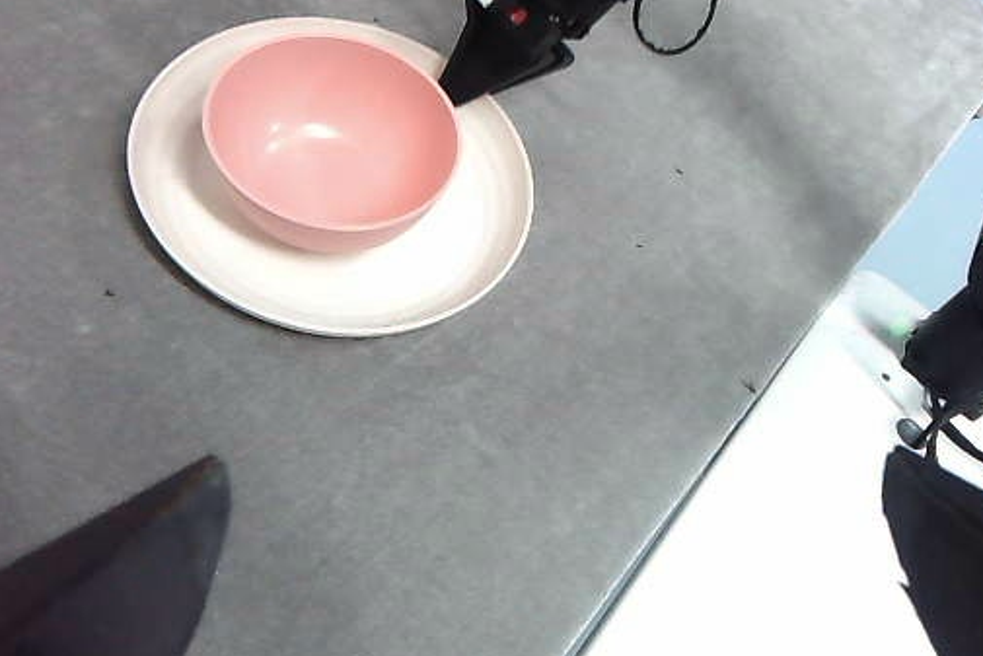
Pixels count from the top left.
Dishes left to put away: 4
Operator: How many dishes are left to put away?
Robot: 4 dishes
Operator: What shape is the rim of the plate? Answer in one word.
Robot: round
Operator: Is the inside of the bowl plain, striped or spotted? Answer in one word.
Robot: plain
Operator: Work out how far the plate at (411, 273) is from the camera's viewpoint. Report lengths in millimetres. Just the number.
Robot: 455
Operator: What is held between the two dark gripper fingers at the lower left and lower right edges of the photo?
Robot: nothing
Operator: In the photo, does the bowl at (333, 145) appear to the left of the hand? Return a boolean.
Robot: True
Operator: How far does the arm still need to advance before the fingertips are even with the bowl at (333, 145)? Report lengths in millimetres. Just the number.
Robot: 369
